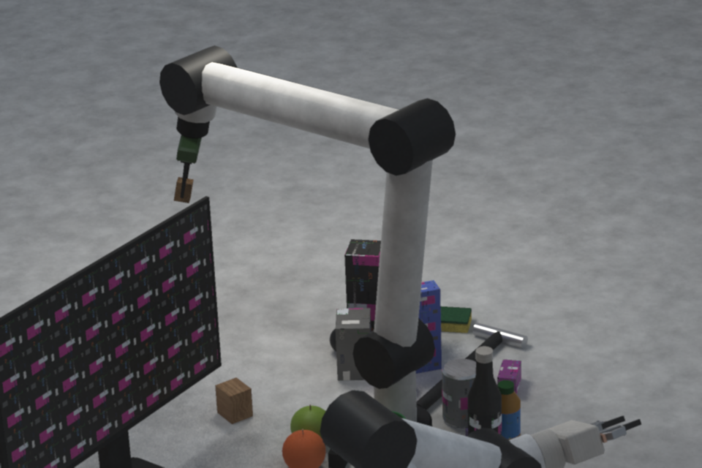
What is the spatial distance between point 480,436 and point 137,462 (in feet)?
2.21

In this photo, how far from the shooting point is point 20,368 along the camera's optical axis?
3.33 metres

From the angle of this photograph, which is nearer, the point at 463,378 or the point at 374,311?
the point at 463,378

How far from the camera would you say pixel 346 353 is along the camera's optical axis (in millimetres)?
3975

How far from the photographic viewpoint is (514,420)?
375.4 centimetres

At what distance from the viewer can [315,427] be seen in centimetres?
375.4

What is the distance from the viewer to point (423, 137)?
3.45 metres

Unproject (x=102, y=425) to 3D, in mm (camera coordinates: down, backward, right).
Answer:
(329, -3539, -426)

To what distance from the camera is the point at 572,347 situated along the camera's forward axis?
13.404 ft

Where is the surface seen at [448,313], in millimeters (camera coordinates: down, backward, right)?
(160, -4172, 197)

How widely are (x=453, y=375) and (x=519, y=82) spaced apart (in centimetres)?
166.2

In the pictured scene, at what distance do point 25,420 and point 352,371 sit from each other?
82.3 cm

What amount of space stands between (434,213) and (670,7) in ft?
4.71

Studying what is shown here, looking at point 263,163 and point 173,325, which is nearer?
point 173,325

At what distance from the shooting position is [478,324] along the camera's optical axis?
4.13 meters

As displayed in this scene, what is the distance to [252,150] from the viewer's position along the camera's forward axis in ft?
16.36

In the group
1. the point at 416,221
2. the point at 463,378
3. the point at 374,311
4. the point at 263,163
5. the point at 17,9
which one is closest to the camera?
the point at 416,221
